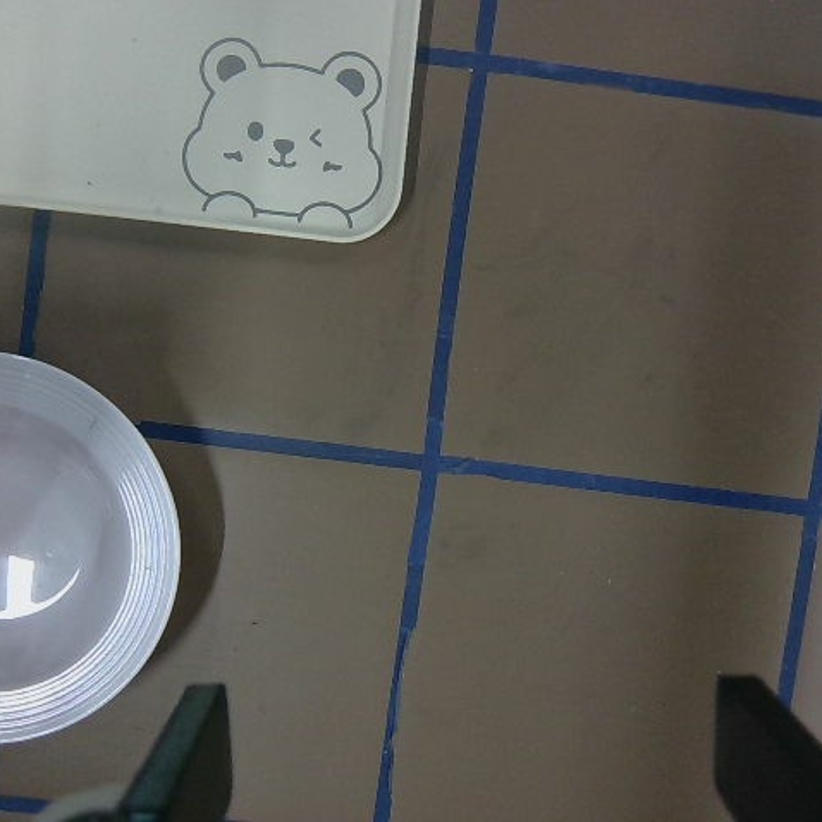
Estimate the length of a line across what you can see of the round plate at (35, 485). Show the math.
True size ~ 22.1 cm
Edge pixels: (16, 356), (16, 740)
Size in the image = 740 - 356 = 384 px
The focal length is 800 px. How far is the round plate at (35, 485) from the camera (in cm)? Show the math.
Distance = focal length * true size / size in the image = 800 * 22.1 / 384 = 46.0 cm
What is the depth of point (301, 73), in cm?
46.7
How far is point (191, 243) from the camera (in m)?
0.47
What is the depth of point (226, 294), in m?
0.47
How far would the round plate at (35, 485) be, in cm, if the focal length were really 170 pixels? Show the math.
Distance = focal length * true size / size in the image = 170 * 22.1 / 384 = 9.8 cm
